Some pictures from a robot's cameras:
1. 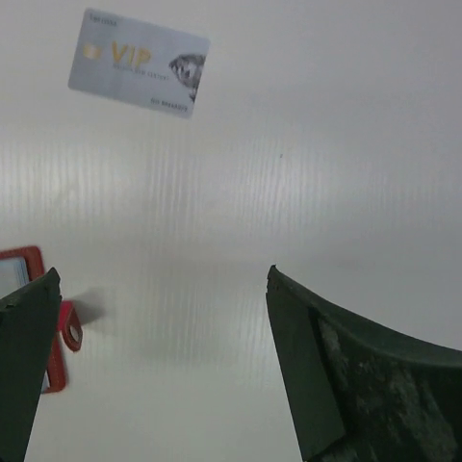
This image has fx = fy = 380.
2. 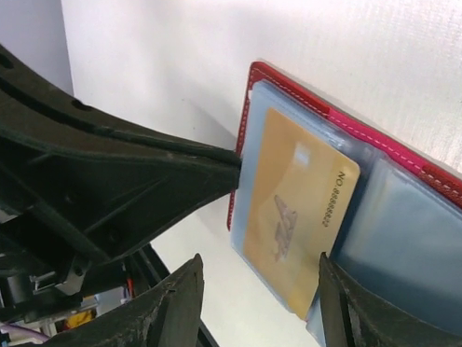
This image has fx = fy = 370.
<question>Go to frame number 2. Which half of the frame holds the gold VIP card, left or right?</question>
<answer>Right</answer>
